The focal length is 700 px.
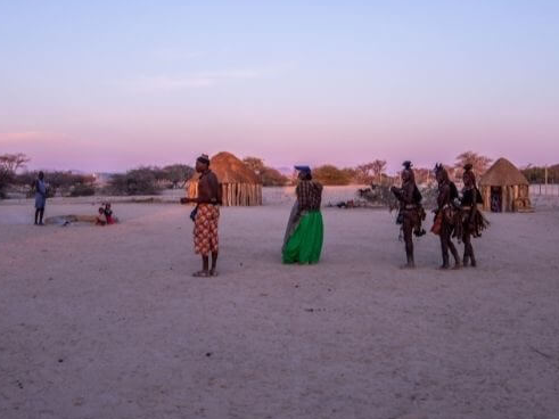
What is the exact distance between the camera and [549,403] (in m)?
5.18

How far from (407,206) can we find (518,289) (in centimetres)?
247

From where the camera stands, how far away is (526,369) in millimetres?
6009

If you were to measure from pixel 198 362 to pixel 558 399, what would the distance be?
283cm

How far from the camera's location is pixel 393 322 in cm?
770

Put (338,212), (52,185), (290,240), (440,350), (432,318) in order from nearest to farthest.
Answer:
(440,350) < (432,318) < (290,240) < (338,212) < (52,185)

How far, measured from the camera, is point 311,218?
40.0ft

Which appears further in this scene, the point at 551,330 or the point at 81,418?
the point at 551,330

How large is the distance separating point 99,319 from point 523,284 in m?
6.05

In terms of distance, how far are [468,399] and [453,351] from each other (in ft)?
4.41

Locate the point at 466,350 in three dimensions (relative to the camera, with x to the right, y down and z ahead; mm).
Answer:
(1703, 1286, 6597)

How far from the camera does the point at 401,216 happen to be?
11.9m

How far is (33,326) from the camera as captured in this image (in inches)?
287

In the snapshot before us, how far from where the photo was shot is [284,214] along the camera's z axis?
87.8 feet

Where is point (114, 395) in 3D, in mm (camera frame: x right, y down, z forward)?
(-1229, 1383, 5153)

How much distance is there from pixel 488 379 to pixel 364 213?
22850mm

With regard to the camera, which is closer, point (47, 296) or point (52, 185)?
point (47, 296)

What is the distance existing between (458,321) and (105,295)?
4434mm

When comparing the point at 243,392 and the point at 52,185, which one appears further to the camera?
the point at 52,185

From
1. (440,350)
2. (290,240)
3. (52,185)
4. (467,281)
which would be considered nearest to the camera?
(440,350)

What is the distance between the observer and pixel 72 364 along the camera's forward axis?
590 cm

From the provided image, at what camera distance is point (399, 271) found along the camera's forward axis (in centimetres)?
1140

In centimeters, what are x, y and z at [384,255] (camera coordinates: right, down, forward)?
(200, 88, 1363)
